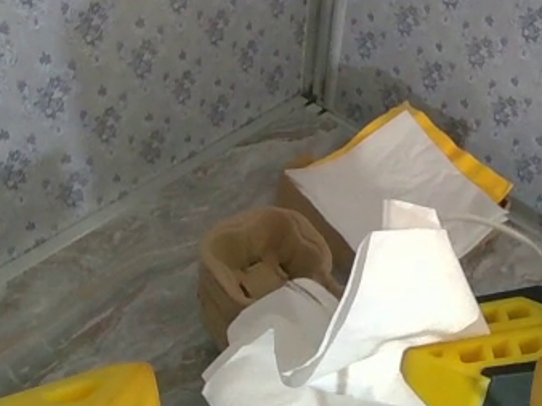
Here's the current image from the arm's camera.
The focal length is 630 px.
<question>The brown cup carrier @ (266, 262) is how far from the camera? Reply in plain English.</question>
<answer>In this image, the depth of the brown cup carrier @ (266, 262) is roughly 610 mm.</answer>
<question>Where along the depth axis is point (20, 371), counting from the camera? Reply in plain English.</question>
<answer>Along the camera's viewing axis, point (20, 371) is 631 mm out.</answer>
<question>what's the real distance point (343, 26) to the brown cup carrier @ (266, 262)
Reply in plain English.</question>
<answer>The real-world distance between point (343, 26) and the brown cup carrier @ (266, 262) is approximately 476 mm.</answer>
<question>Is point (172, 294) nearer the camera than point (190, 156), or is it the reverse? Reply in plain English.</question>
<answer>Of point (172, 294) and point (190, 156), nearest the camera position is point (172, 294).</answer>
